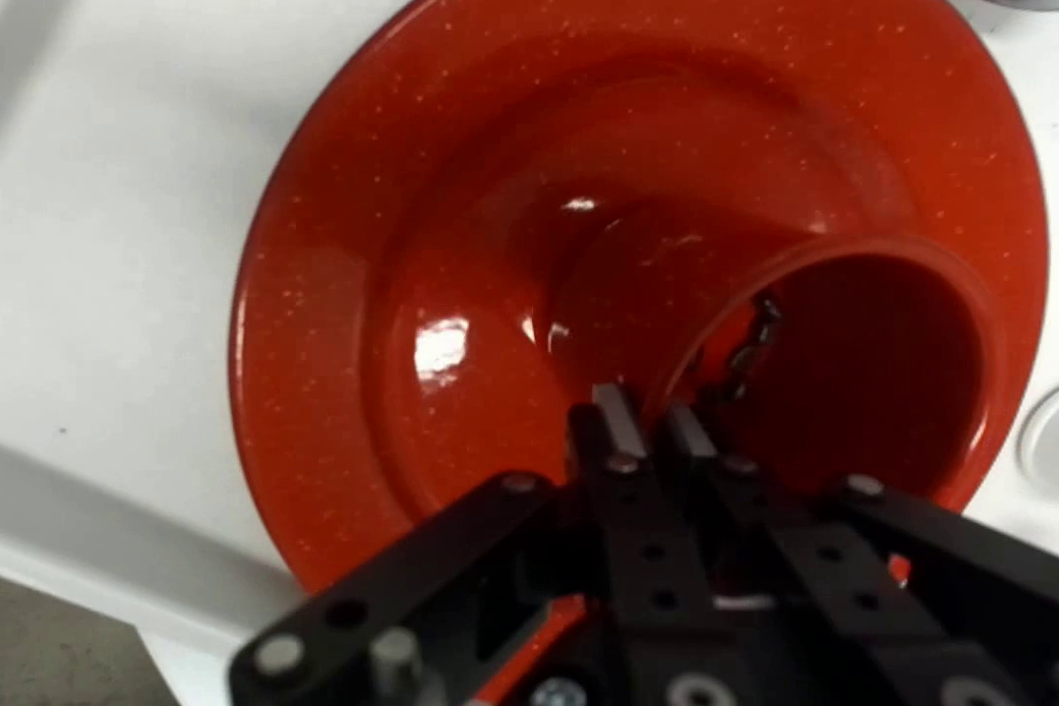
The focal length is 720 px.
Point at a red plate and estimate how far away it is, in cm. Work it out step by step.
Pixel: (576, 166)
Opposite edges: (235, 311), (1042, 209)
Span in pixels = √((1042 - 235)² + (311 - 209)²) = 813 px
Physical span ≈ 24.5 cm
Distance from the camera = focal length · physical span / span in pixels = 720 · 24.5 / 813 = 21.7 cm
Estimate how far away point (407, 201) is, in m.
0.202
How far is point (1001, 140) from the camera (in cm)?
21.6
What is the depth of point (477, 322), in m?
0.226
